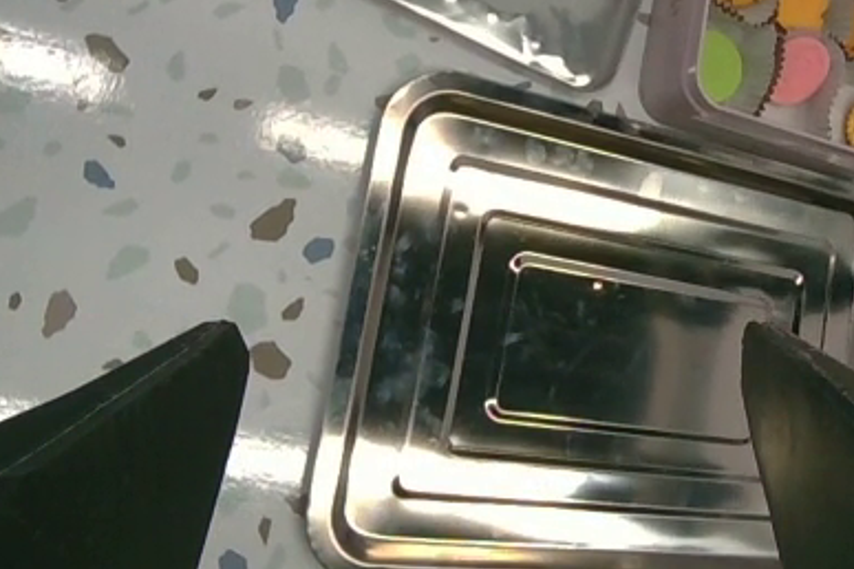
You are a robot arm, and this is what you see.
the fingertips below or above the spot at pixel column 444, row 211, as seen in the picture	below
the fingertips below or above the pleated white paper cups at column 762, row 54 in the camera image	below
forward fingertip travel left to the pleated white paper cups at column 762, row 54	31.6 cm
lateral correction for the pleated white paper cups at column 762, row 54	right
